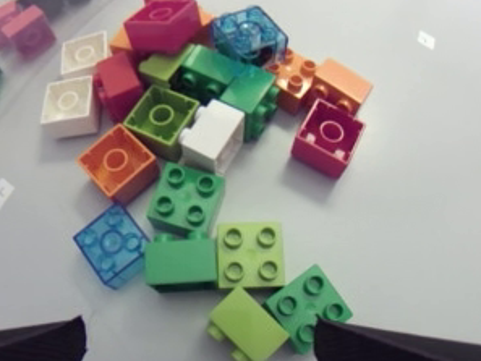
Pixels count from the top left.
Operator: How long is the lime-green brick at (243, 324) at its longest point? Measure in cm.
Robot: Estimated 3.1 centimetres.
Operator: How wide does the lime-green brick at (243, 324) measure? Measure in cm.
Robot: Around 1.9 centimetres across.
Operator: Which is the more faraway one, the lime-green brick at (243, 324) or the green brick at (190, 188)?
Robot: Looks like the green brick.
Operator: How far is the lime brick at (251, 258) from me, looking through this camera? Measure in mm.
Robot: The depth is 171 millimetres.
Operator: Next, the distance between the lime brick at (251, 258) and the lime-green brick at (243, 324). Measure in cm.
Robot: Just about 3.4 centimetres.
